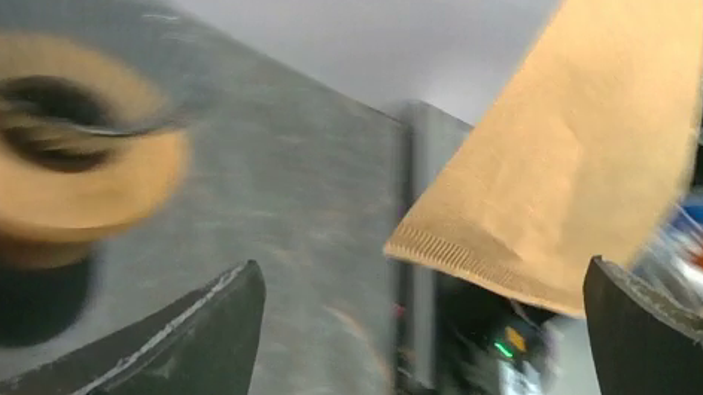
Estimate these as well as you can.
how far do the fingers have to go forward to get to the dripper at pixel (x=30, y=142)
Answer in centimeters.
11.5 cm.
Is the filter at pixel (x=580, y=166) inside 10 cm of the manipulator's finger tips? Answer yes or no.
Yes.
